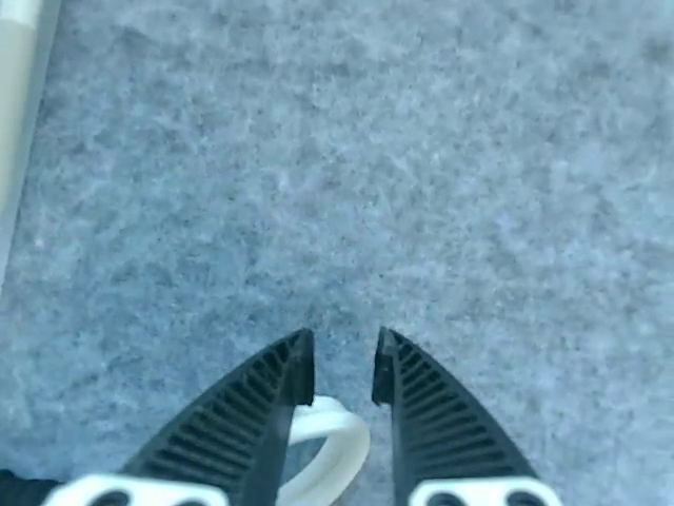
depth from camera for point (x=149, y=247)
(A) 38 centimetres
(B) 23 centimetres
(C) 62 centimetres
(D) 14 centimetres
(D)
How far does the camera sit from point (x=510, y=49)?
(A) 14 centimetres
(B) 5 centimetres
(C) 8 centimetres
(A)
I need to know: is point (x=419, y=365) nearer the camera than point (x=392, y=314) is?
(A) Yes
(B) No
(A)
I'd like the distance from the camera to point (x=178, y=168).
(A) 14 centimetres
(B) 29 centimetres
(A)
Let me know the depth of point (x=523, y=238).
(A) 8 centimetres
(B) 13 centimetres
(B)
